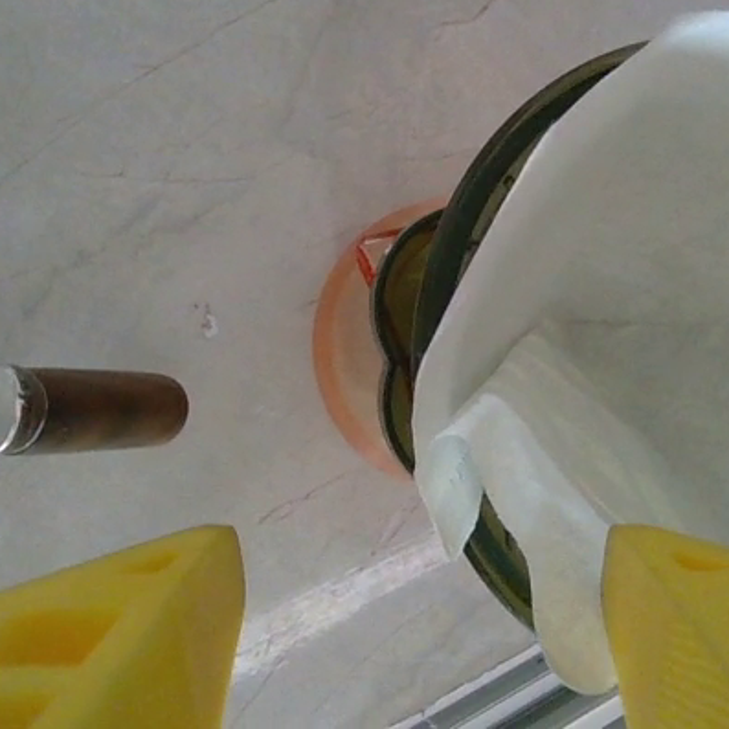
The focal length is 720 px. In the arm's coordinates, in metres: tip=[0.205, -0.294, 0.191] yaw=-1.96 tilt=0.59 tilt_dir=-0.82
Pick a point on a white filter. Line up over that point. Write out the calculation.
White filter: at (728, 325)
Spot straight below the gripper: (292, 423)
Gap right in the picture ≈ 0.073 m
Gap up in the picture ≈ 0.031 m
Picture right, in the arm's axes = (cos(yaw), sin(yaw)) = (cos(-1.96), sin(-1.96)) = (-0.379, -0.925)
Picture up, in the arm's axes = (-sin(yaw), cos(yaw)) = (0.925, -0.379)
Move = gap right * picture right + gap up * picture up = 0.073 * (-0.379, -0.925) + 0.031 * (0.925, -0.379) = (0.001, -0.079) m
Target = tip + move = (0.205, -0.294) + (0.001, -0.079) = (0.206, -0.373) m
Distance to move = sqrt(0.001^2 + (-0.079)^2) = 0.079 m
Lined up before the move (within 0.02 m)? 0.079 >= 0.02, so no
